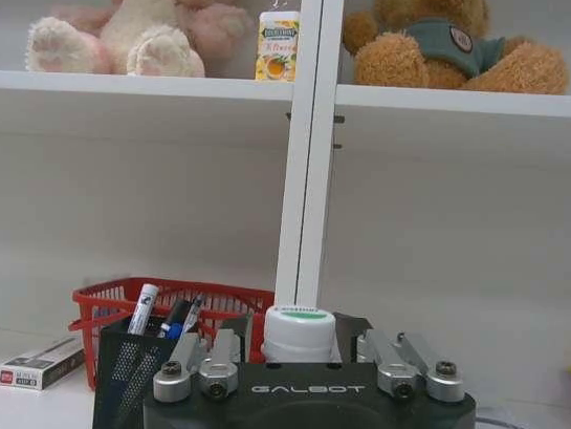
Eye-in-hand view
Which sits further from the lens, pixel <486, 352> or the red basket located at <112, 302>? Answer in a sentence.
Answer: Pixel <486, 352> is further away.
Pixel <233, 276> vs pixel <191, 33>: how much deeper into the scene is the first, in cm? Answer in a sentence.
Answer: That's about 9.3 cm.
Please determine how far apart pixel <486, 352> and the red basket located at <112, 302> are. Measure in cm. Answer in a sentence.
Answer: It's about 50.8 cm.
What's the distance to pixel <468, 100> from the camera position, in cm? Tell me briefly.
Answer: About 35.8 cm from the camera.
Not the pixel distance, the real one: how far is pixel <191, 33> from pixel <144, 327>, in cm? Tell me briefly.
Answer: Around 36.6 cm.
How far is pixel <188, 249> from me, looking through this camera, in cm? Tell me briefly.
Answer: 62.8 cm or so.
